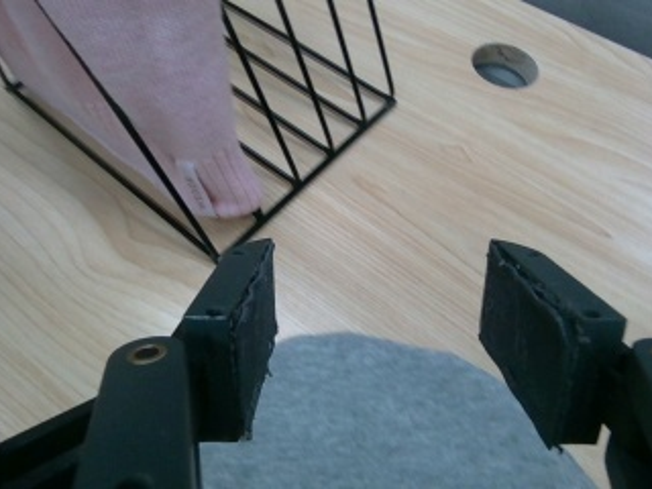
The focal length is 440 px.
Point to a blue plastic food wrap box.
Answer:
not found
